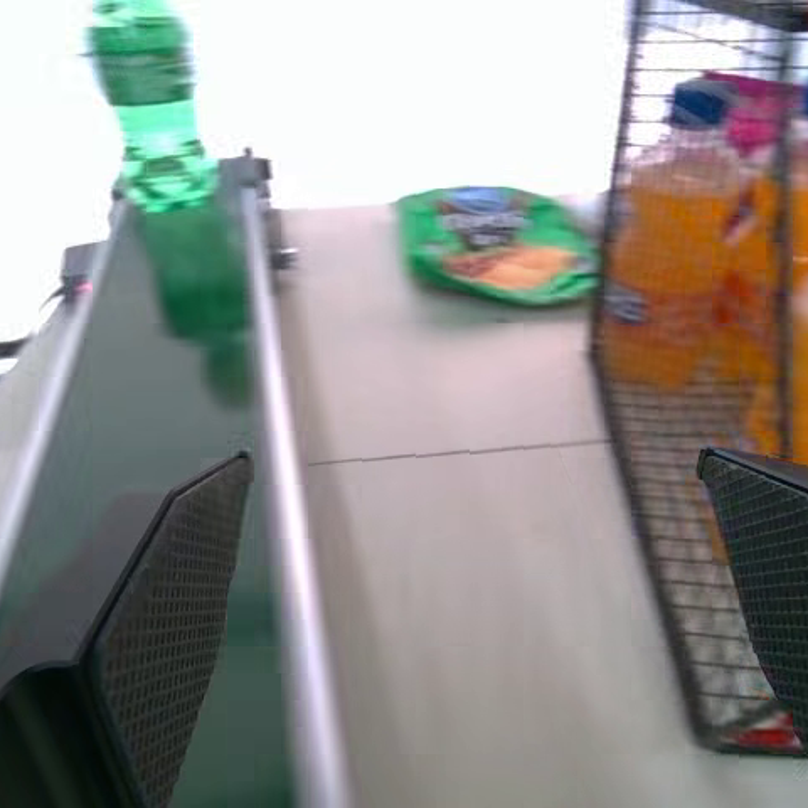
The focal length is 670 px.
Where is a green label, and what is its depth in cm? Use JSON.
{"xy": [137, 79], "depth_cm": 43.6}
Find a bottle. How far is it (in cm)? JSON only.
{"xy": [672, 268], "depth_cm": 34.2}
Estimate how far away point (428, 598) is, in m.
0.269
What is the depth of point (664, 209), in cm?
33.1
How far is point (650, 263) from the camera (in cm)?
34.9
